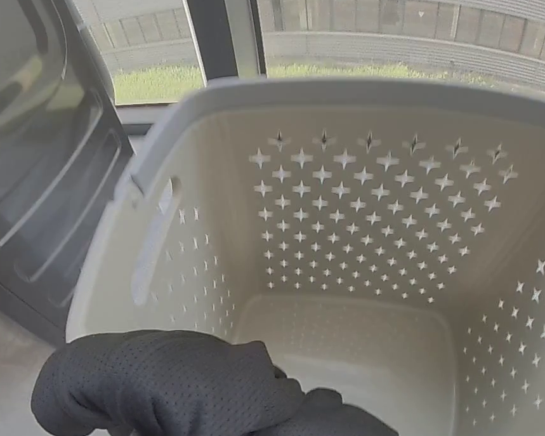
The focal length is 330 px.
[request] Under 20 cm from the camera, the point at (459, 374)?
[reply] No
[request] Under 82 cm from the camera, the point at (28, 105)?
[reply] Yes
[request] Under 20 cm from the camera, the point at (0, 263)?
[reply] No
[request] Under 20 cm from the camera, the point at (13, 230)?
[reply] No
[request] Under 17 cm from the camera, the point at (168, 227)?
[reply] No
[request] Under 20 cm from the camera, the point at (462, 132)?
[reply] No
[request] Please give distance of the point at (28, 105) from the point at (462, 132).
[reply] 48.8 cm
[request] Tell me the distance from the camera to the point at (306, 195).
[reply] 36.6 cm
